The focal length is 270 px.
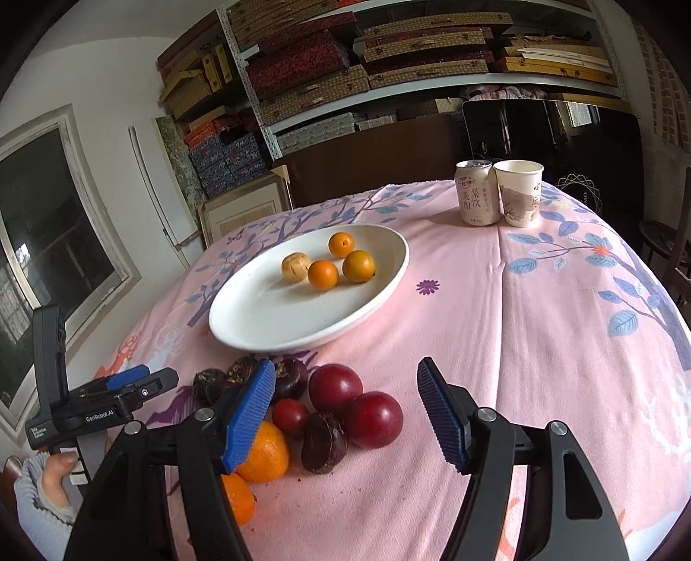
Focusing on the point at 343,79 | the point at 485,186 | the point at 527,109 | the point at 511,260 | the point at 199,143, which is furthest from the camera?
the point at 199,143

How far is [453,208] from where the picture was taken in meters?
0.41

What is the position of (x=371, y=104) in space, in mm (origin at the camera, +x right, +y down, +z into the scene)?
(116, -922, 1048)

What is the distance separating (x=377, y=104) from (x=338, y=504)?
1406 millimetres

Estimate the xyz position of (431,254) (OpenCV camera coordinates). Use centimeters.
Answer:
(10.7, -5.1, 32.5)

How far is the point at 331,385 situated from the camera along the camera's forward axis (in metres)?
0.17

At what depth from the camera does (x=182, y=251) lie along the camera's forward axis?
1362 mm

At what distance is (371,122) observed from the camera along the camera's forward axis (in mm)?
1028

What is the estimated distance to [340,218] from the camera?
20.54 inches

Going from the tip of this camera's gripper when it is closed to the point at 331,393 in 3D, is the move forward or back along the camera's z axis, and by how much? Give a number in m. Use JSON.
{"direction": "forward", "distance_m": 0.043}

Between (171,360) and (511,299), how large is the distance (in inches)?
16.90

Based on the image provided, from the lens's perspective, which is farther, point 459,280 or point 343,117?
point 343,117

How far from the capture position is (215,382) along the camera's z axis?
203 millimetres

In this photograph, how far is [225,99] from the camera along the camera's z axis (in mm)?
1182

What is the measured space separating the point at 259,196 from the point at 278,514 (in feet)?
4.46

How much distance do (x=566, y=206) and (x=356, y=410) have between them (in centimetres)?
42.7

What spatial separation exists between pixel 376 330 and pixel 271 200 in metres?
1.19

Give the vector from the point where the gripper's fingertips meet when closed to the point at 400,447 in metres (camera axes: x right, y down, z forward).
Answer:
(0.034, 0.065, 0.024)

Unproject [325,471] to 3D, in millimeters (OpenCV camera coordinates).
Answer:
(-14, 112, 141)

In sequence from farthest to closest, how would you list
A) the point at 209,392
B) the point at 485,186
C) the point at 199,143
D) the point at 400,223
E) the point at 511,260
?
the point at 199,143
the point at 400,223
the point at 485,186
the point at 511,260
the point at 209,392

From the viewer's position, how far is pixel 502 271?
253 millimetres

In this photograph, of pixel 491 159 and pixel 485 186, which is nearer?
pixel 485 186

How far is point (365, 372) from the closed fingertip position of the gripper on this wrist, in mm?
91

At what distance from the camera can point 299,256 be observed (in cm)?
34.5

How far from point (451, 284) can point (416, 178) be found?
3.144 ft

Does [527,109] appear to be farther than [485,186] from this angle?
Yes

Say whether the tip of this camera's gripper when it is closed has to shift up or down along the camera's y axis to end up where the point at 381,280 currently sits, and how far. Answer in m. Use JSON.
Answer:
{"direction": "up", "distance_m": 0.052}
